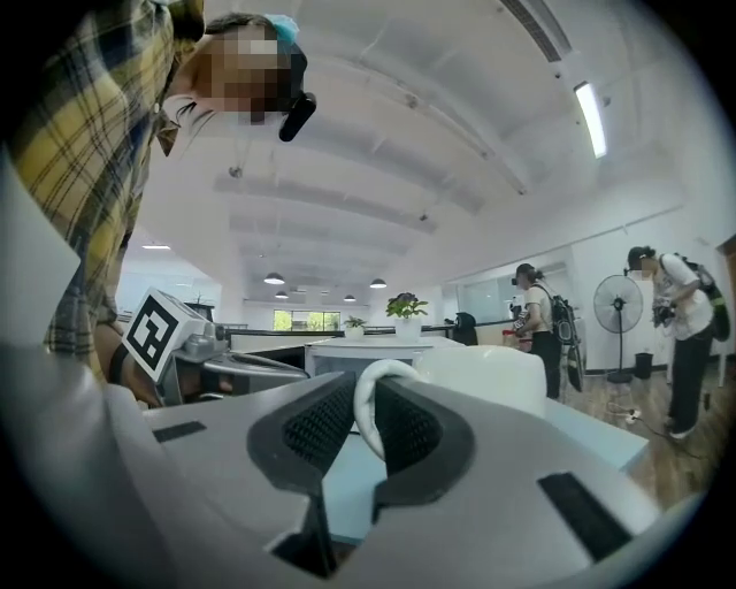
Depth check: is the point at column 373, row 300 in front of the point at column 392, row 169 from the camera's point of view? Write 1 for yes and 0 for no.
0
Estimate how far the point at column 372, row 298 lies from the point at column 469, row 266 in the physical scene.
3.2 m
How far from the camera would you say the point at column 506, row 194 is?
Somewhere near 2.7 m.
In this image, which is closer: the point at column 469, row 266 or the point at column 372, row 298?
That's the point at column 469, row 266.
